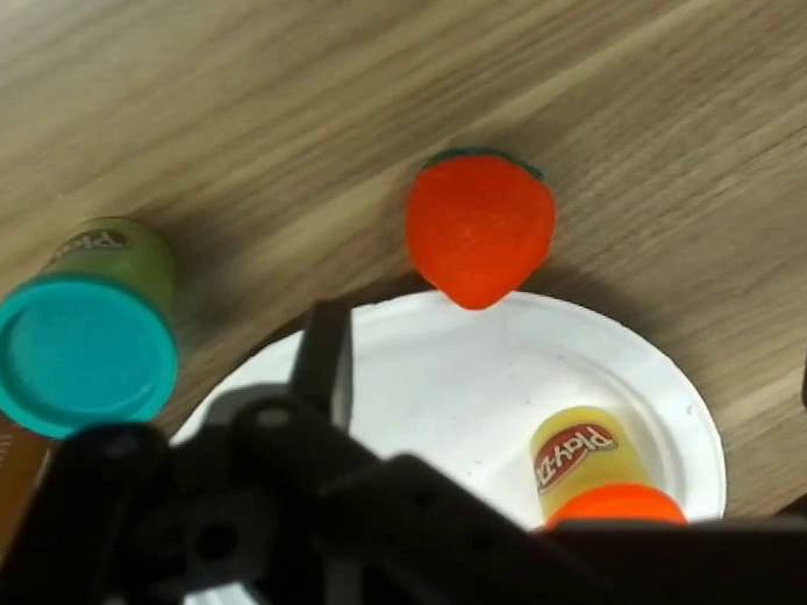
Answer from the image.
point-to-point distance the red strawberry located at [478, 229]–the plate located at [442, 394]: 9.5 cm
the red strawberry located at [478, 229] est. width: 4.5 cm
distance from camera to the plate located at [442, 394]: 31.4 cm
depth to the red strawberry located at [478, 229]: 24.2 cm
